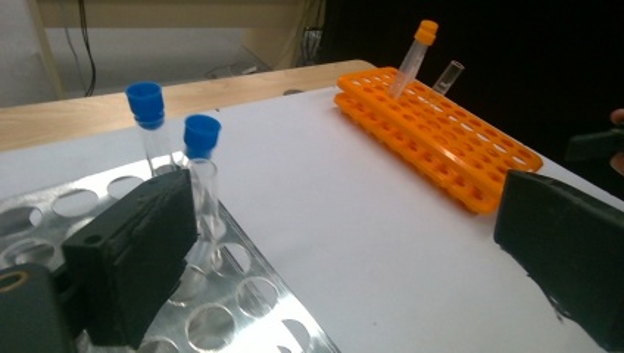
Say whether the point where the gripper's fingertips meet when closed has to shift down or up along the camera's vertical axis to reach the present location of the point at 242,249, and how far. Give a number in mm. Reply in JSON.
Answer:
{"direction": "down", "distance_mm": 30}

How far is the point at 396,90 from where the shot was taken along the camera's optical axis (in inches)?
15.43

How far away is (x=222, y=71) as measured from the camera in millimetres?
1841

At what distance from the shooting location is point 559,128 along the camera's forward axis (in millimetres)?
891

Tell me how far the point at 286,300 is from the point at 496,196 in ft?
0.828

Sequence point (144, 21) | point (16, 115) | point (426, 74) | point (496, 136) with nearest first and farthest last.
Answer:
point (16, 115) → point (496, 136) → point (426, 74) → point (144, 21)

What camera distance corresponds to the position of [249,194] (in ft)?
0.942

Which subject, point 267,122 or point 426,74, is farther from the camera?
point 426,74

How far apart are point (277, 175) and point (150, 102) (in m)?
0.177

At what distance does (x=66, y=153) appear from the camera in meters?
0.273

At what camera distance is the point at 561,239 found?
74 mm

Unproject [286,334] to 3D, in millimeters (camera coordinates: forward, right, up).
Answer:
(134, -10, -67)

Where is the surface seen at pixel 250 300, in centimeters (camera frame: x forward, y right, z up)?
(14.1, -2.6, -5.6)

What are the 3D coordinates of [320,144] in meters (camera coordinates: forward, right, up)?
(0.373, 0.011, 0.036)

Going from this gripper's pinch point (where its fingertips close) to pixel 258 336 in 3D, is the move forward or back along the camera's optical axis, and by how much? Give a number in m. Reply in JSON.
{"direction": "forward", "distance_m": 0.018}

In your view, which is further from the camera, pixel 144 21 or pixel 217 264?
pixel 144 21

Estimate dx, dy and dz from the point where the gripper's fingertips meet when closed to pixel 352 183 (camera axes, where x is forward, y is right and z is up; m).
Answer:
(0.223, 0.033, -0.001)

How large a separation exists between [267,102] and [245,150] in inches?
4.32

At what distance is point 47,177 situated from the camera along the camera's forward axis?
9.84 inches

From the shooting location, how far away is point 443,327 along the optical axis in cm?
23.4

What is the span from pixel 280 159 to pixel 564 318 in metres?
0.291

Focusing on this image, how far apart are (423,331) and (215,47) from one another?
7.196ft

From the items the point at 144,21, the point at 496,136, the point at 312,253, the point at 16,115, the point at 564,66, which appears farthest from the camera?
the point at 144,21

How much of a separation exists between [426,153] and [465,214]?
7.9cm

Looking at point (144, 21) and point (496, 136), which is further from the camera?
point (144, 21)

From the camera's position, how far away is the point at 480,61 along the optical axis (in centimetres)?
103.3

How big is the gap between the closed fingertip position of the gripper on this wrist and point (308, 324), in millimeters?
66
